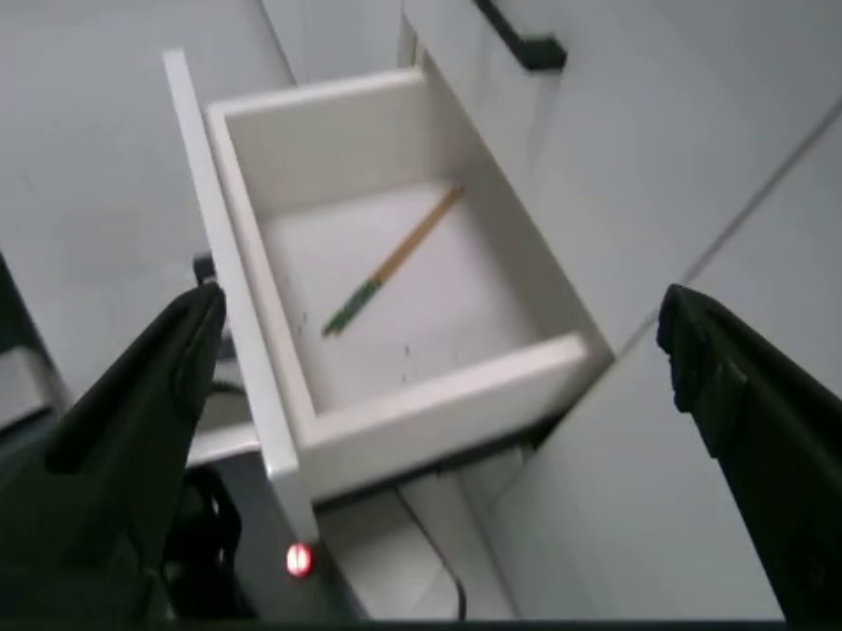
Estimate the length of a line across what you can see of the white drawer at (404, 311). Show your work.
Physical span ≈ 34.0 cm
Opposite edges: (327, 85), (453, 451)
Span in the image = √((453 − 327)² + (451 − 85)²) = 387 px
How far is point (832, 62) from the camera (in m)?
0.18
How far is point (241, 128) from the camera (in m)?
0.51
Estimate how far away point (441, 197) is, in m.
0.62
